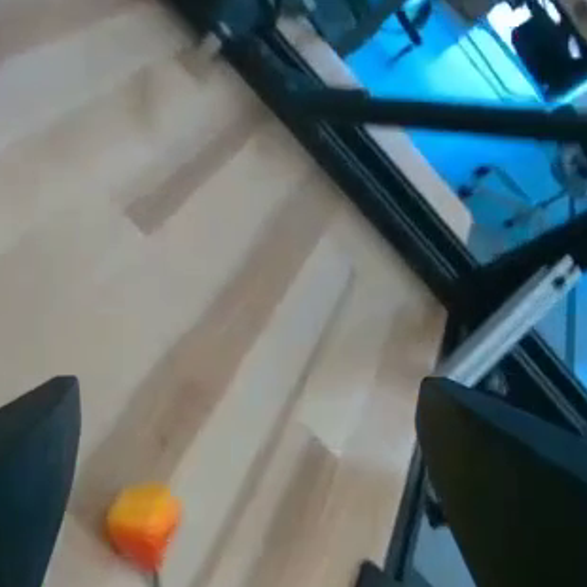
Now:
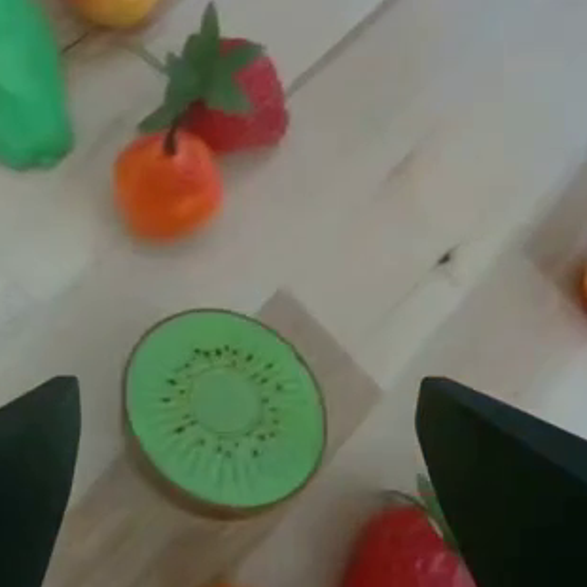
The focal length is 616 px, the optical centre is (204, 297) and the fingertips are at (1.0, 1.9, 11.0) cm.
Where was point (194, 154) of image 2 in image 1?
out of view
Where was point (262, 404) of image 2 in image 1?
out of view
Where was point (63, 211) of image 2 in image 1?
out of view
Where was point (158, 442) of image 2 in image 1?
out of view
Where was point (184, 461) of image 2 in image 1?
out of view
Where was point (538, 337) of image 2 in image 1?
[70, 580]
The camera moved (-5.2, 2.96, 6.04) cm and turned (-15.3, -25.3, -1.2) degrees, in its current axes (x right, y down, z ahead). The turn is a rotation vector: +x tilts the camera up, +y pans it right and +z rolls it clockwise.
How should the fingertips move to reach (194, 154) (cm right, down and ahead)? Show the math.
Same point in image 1: out of view, so can't triangulate
Depth by eye ~ 15.9 cm
Right of the camera = (x - centre x) * depth / focal length = (194 - 204) * 15.9 / 616 = -0.3 cm
Down from the camera = (y - centre y) * depth / focal length = (154 - 297) * 15.9 / 616 = -3.7 cm
From the fingertips = (right, down, depth) - fingertips = (-0.3, -3.7, 15.9) - (1.0, 1.9, 11.0) = (-1.3, -5.6, 4.9) cm
If I closed now, would that point be between the fingertips? no
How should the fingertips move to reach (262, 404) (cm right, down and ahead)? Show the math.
Same point in image 1: out of view, so can't triangulate
Depth by eye ~ 14.6 cm
Right of the camera = (x - centre x) * depth / focal length = (262 - 204) * 14.6 / 616 = 1.4 cm
Down from the camera = (y - centre y) * depth / focal length = (404 - 297) * 14.6 / 616 = 2.5 cm
From the fingertips = (right, down, depth) - fingertips = (1.4, 2.5, 14.6) - (1.0, 1.9, 11.0) = (0.4, 0.6, 3.6) cm
If I closed now, would that point be between the fingertips? no
